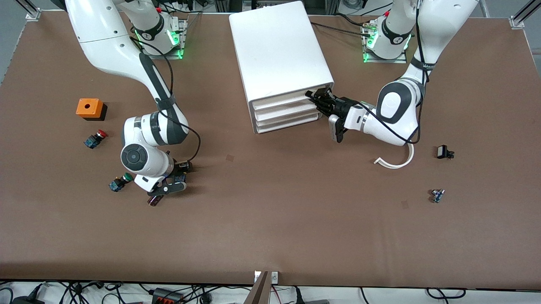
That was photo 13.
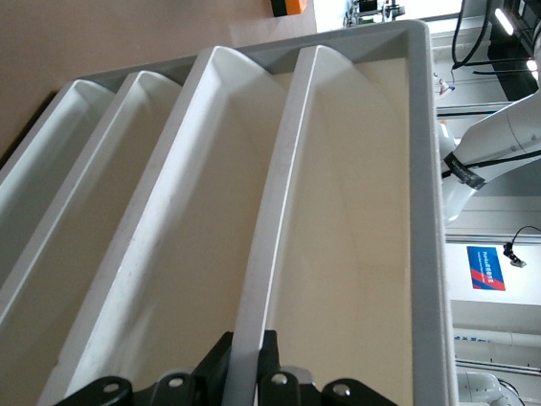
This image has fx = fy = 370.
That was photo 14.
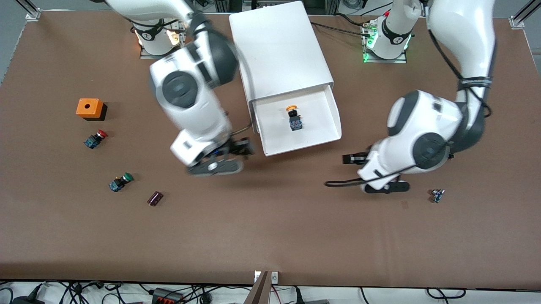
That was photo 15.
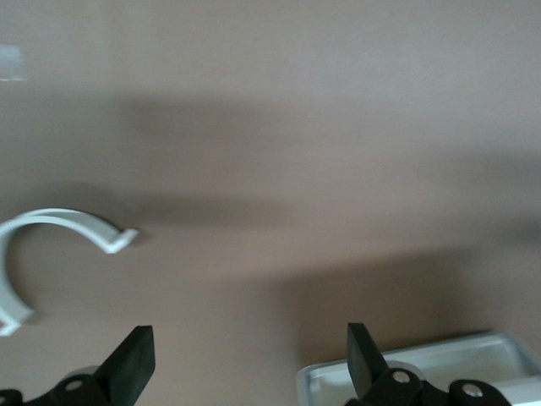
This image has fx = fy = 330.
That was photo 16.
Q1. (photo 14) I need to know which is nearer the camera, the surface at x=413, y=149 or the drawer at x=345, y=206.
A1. the surface at x=413, y=149

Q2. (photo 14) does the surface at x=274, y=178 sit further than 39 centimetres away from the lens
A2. no

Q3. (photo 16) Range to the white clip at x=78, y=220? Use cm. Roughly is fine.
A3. around 34 centimetres

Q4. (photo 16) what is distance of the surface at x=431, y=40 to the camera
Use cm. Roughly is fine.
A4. around 31 centimetres

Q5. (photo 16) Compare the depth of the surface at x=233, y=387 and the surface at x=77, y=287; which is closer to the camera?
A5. the surface at x=77, y=287

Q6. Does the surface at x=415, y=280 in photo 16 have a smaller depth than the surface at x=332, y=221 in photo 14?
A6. no

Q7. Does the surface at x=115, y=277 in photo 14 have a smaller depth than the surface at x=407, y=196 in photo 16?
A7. yes

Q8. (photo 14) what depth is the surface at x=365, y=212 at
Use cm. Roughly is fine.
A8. around 25 centimetres

